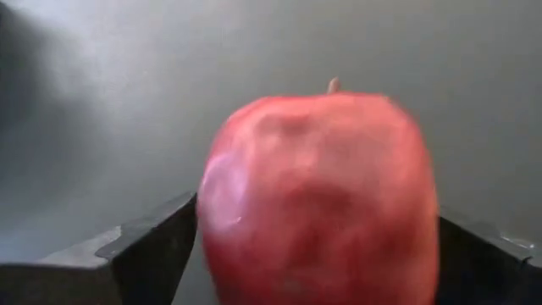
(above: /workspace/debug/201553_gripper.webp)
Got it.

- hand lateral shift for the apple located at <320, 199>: 2mm to the right
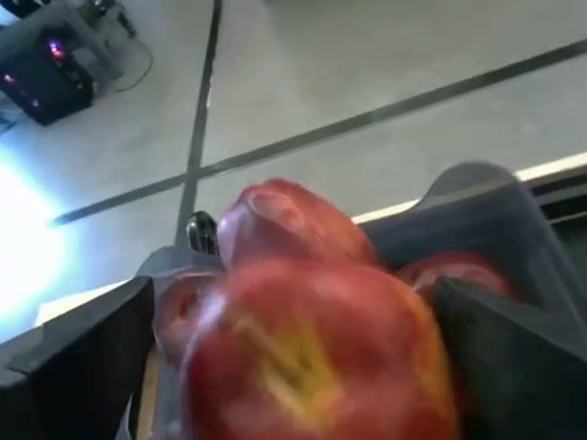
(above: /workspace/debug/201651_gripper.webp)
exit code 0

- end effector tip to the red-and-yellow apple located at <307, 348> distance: 35mm
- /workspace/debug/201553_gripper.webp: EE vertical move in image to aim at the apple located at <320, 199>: Up
